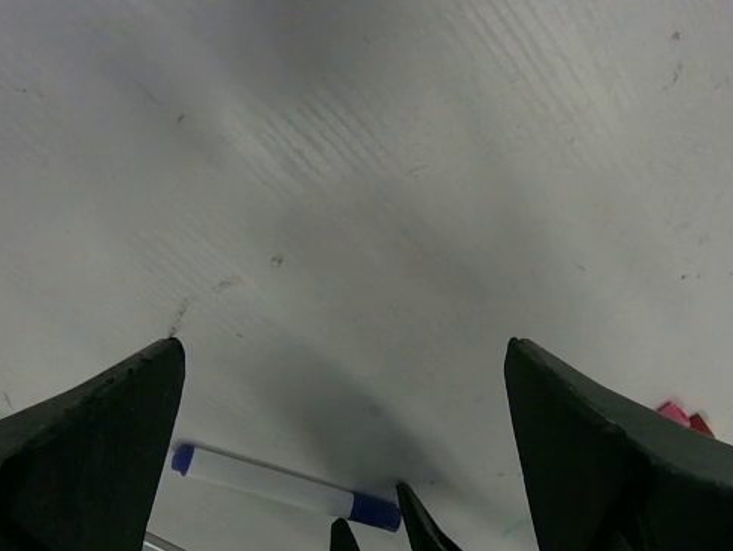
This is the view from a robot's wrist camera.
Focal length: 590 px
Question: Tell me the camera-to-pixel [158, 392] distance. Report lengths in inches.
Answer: About 5.3 in from the camera.

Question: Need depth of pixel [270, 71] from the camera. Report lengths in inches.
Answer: It's roughly 7.1 in from the lens.

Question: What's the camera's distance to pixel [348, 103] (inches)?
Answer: The depth is 7.4 in.

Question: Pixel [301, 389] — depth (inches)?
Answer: The camera is 10.2 in from pixel [301, 389].

